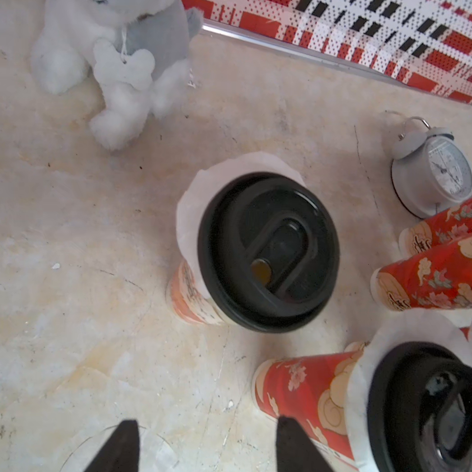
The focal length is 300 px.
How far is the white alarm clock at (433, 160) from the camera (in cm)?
46.0
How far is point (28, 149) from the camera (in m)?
0.32
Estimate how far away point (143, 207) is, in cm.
34.3
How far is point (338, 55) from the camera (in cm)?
55.4
